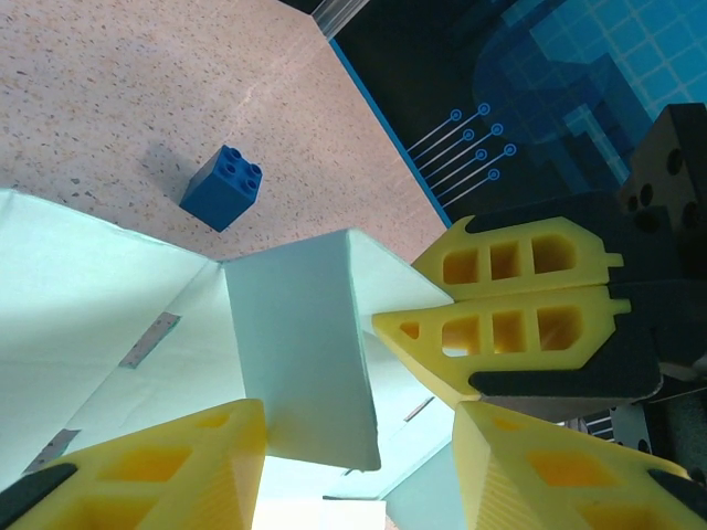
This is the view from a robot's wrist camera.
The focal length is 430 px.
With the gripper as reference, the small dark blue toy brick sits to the left.
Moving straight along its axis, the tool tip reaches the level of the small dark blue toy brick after 185 millimeters.
